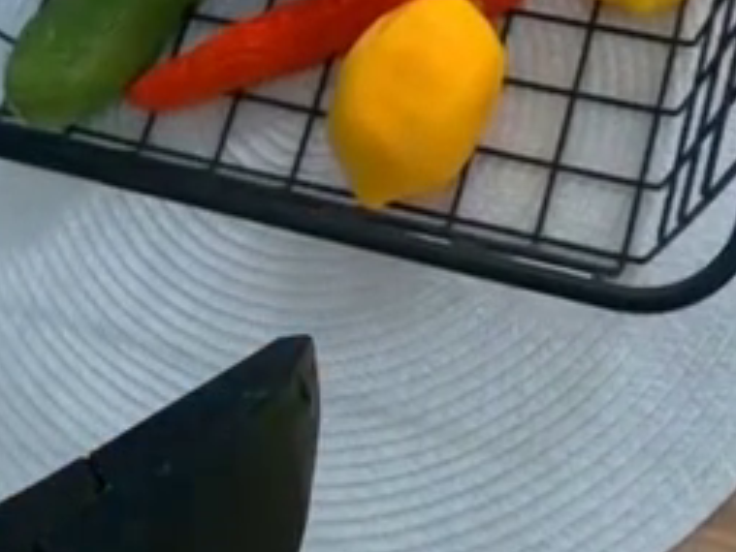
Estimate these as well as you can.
the slimmer red chilli located at (336, 10) z-depth: 31.6 cm.
the spot at pixel (641, 341) distance from viewpoint: 29.0 cm.
camera depth of the spot at pixel (408, 254): 18.6 cm.
measured distance the slimmer red chilli located at (336, 10) to the spot at pixel (641, 341): 14.9 cm.
real distance the spot at pixel (565, 419) to the spot at pixel (97, 536): 24.2 cm.
the spot at pixel (408, 178) camera depth: 28.0 cm.
